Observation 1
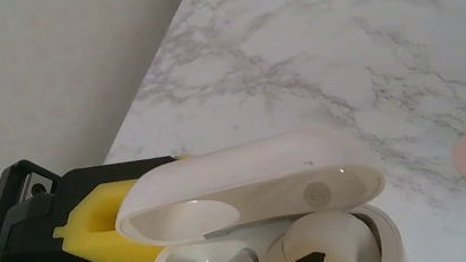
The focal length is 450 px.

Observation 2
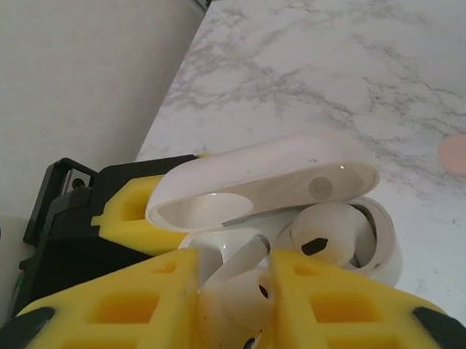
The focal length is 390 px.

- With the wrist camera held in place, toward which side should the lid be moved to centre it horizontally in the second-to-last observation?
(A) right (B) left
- B
